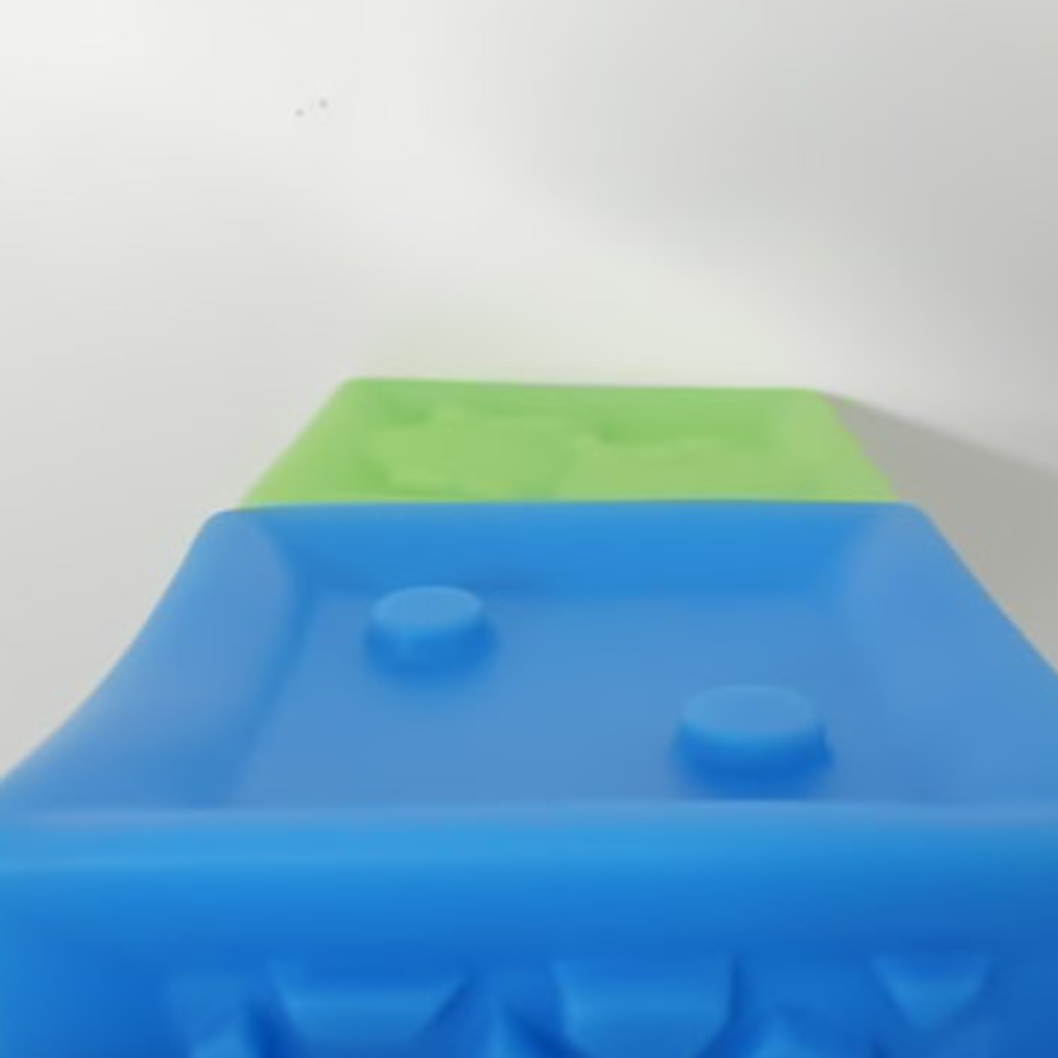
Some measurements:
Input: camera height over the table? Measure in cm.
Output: The camera is at 16.0 cm.
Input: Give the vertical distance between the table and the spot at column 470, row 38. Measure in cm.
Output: Its height is 0.0 cm.
